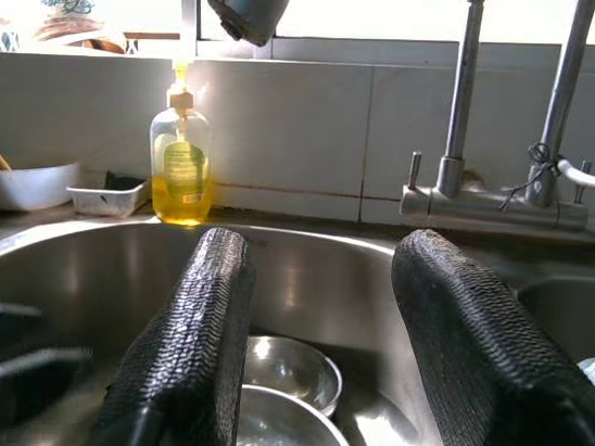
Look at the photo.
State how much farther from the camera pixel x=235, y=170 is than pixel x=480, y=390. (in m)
around 0.508 meters

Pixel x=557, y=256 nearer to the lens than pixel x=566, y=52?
nope

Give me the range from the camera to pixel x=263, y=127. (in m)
around 0.552 meters

